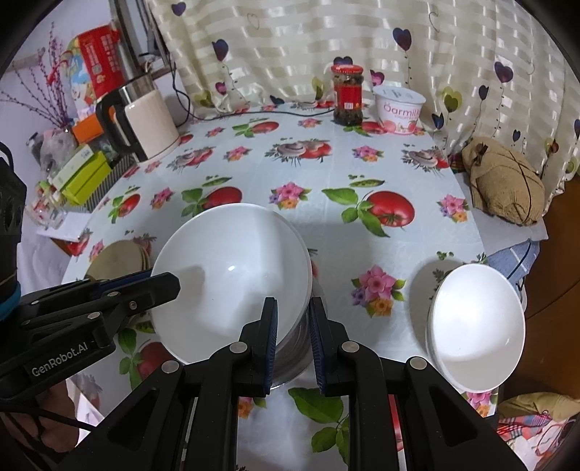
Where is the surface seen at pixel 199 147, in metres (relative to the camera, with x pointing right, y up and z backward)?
(-0.212, 0.234, -0.459)

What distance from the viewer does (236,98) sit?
52.0 centimetres

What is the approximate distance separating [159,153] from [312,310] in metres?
0.563

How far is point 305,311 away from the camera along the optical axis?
0.374 ft

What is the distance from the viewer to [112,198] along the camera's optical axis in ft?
1.373

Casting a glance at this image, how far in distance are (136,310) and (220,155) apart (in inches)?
15.11

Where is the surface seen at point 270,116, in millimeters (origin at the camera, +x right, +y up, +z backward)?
(-49, 331, -499)

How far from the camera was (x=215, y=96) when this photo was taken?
0.531 m

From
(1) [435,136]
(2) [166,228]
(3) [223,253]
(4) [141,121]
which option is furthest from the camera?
(1) [435,136]

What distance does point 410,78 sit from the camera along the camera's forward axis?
1.239 feet

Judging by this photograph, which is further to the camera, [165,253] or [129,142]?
[129,142]

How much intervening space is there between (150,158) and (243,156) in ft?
0.929

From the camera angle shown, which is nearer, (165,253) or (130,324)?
(165,253)

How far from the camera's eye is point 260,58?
1.290ft

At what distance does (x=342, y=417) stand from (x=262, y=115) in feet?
2.039

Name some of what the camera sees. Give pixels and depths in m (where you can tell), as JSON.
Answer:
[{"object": "striped curtain", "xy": [326, 44]}, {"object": "steel bowl", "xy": [295, 357]}, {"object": "white yoghurt tub", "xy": [399, 109], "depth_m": 0.333}, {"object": "red-lidded jar", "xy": [347, 96], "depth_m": 0.360}, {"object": "smaller white bowl", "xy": [475, 326]}]

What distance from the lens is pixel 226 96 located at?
20.95 inches

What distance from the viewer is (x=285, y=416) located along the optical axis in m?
0.157
